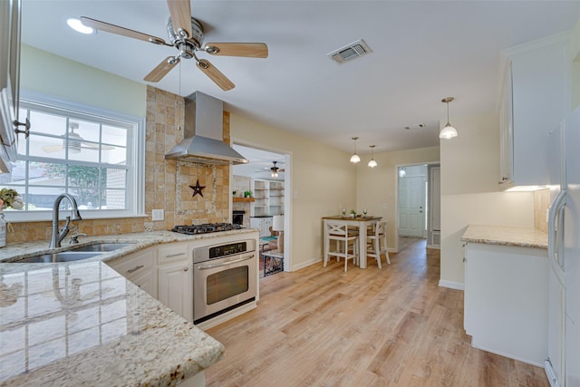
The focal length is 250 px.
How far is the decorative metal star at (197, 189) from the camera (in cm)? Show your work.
Opposite edges: (197, 179), (197, 195)
Real span ≈ 19.4 cm
Span in pixels = 195 - 179 = 16 px
Distance = focal length × real span / span in pixels = 250 × 19.4 / 16 = 303.1 cm
